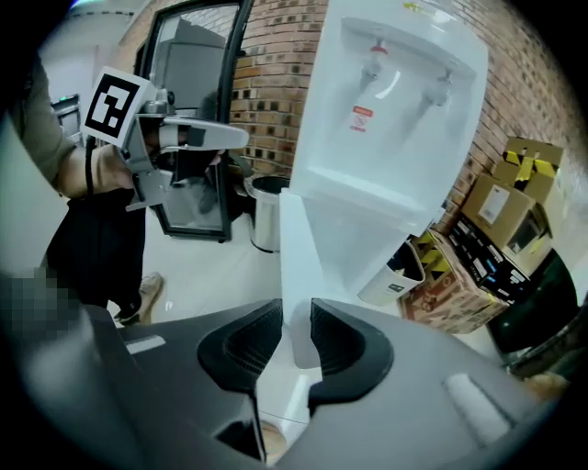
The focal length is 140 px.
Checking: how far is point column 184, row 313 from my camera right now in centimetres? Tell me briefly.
Close to 38.5 centimeters.
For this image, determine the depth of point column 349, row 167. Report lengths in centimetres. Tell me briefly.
Depth: 24.0 centimeters.
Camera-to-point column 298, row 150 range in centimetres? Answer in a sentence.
Its depth is about 22.1 centimeters.
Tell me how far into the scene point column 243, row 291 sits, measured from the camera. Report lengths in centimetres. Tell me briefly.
Close to 49.5 centimeters.
